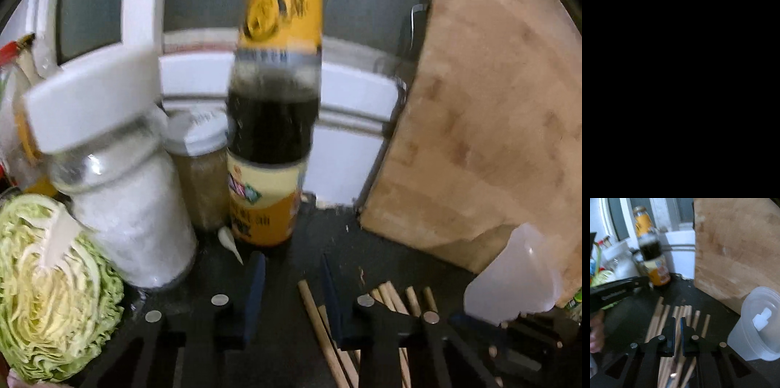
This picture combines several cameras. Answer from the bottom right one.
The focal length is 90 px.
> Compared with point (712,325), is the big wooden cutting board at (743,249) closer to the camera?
yep
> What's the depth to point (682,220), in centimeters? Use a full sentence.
Seen from the camera, point (682,220) lies at a depth of 23.7 centimeters.
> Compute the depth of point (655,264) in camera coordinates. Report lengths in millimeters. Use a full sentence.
In camera coordinates, point (655,264) has a depth of 210 millimeters.
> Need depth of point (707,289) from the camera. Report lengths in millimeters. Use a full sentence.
In camera coordinates, point (707,289) has a depth of 220 millimeters.
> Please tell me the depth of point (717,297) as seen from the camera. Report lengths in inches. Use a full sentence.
Point (717,297) appears at a camera distance of 8.1 inches.
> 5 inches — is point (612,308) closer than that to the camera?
nope
